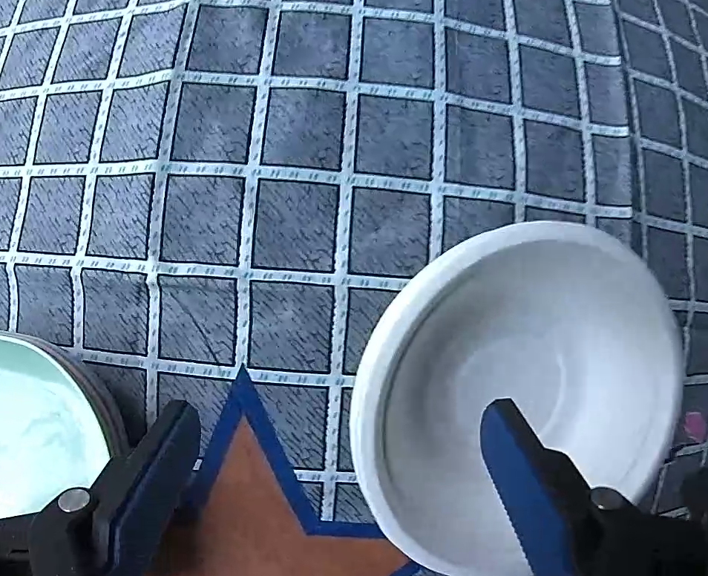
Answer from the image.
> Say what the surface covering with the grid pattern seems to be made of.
Woven or printed fabric
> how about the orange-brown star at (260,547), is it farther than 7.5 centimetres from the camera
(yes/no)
Yes
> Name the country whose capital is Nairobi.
Kenya
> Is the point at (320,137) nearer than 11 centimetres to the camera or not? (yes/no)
No
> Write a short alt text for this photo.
A gripper reaches over a white bowl and a pale green round item on a grid-patterned cloth with a blue-edged star.
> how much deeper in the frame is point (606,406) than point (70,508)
Roughly 10.4 centimetres
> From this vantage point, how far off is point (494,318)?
Roughly 17.7 centimetres
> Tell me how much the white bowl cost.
I can't tell what the bowl cost from a photo.
